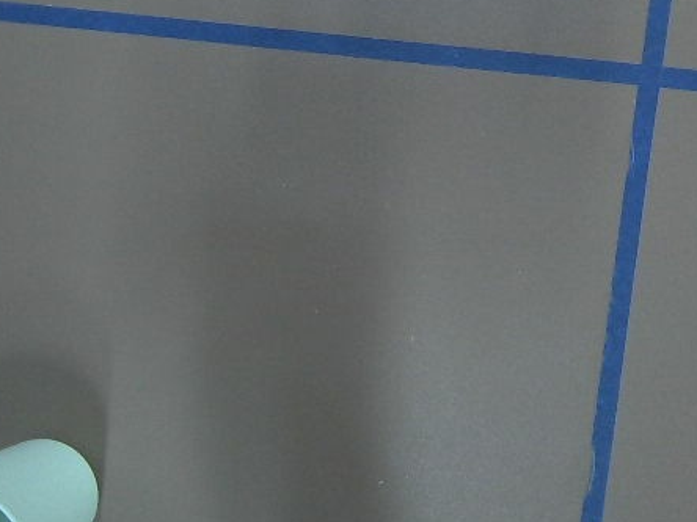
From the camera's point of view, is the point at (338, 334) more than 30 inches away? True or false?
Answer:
false
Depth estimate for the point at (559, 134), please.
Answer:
Roughly 13.6 inches.
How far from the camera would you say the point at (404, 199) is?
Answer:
Somewhere near 13.9 inches.
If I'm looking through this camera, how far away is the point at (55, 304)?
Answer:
14.7 inches, roughly.
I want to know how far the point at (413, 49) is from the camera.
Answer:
Approximately 13.6 inches.
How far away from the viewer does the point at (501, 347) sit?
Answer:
14.0 inches from the camera.
